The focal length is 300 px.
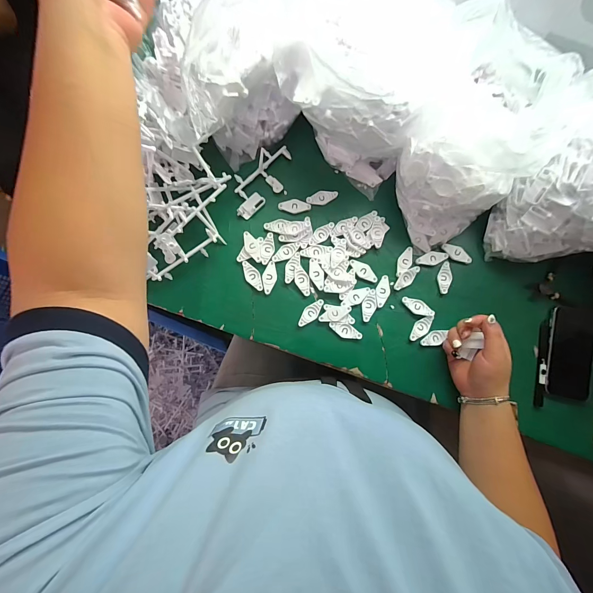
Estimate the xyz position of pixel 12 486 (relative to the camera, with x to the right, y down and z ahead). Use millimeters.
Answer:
(-152, 103, 161)

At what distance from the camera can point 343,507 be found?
0.221 meters

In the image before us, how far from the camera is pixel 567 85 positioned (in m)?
0.401

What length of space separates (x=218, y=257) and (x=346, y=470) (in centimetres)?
37.0

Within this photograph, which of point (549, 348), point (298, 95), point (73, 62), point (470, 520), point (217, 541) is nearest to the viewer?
point (217, 541)

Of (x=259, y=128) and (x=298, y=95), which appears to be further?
(x=259, y=128)

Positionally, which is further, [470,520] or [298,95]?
[298,95]

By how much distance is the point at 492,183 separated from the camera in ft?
1.387

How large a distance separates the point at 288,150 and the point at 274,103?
78 mm

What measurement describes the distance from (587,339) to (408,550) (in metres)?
0.499

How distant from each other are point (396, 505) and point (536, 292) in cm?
45.2

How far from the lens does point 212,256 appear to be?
1.636ft

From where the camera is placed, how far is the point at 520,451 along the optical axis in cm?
38.2

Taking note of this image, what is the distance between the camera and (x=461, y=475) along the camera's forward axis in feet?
0.856

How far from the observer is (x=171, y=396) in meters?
0.805

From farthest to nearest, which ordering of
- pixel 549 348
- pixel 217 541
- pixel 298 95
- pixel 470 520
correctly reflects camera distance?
pixel 549 348 → pixel 298 95 → pixel 470 520 → pixel 217 541

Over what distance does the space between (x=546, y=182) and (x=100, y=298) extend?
1.860 ft

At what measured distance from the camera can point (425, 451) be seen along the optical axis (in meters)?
0.270

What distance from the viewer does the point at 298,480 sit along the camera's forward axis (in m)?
0.226

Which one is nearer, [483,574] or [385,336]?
[483,574]

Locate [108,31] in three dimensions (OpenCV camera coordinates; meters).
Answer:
(-0.157, -0.222, 0.267)

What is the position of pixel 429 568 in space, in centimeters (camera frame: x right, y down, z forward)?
(9.1, 18.6, 19.4)
